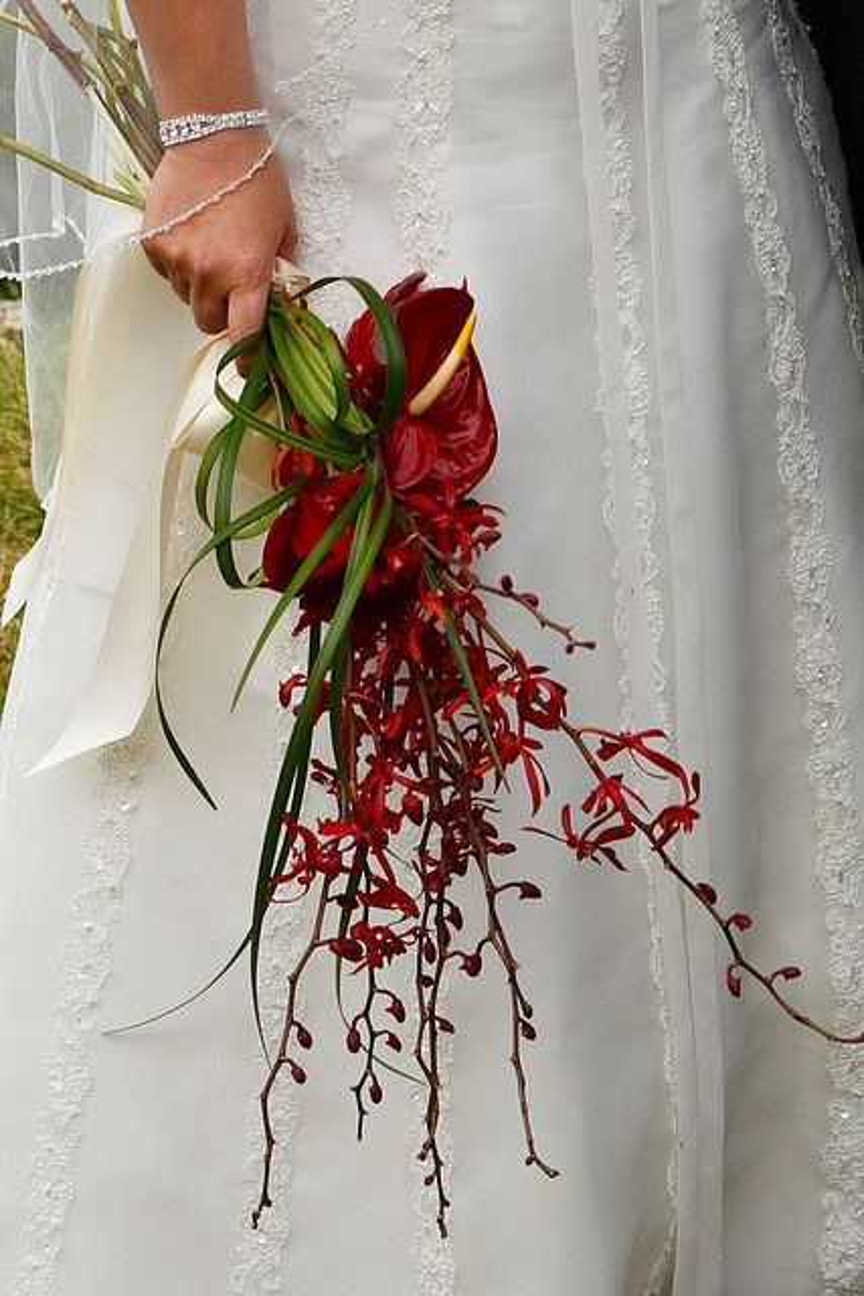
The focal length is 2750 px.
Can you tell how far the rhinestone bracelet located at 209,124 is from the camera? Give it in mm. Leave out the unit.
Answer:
1498
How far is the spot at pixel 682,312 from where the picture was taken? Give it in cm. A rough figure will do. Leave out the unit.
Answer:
159
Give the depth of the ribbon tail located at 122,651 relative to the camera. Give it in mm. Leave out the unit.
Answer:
1571
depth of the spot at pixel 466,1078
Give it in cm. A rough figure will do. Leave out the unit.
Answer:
159
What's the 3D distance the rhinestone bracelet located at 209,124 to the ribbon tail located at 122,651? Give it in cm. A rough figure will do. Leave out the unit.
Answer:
30
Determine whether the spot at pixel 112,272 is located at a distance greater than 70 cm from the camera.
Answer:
Yes
